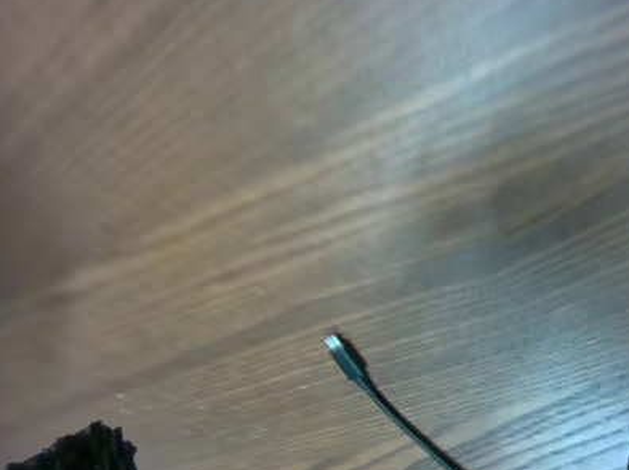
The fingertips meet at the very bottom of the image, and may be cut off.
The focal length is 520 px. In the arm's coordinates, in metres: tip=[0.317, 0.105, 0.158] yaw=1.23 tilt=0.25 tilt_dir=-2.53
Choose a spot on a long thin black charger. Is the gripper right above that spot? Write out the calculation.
Long thin black charger: pixel (348, 357)
Going straight down, the gripper lands at: (464, 242)
Gap right in the image ~ -0.059 m
Gap up in the image ~ -0.067 m
Image right, in the arm's axes = (cos(yaw), sin(yaw)) = (cos(1.23), sin(1.23)) = (0.334, 0.942)
Image up, in the arm's axes = (-sin(yaw), cos(yaw)) = (-0.942, 0.334)
Move = gap right * image right + gap up * image up = -0.059 * (0.334, 0.942) + (-0.067) * (-0.942, 0.334) = (0.043, -0.078) m
New position = tip + move = (0.317, 0.105) + (0.043, -0.078) = (0.360, 0.027) m
Length of the move = sqrt(0.043**2 + (-0.078)**2) = 0.089 m
Lined up (within 0.02 m)? 0.089 >= 0.02, so no
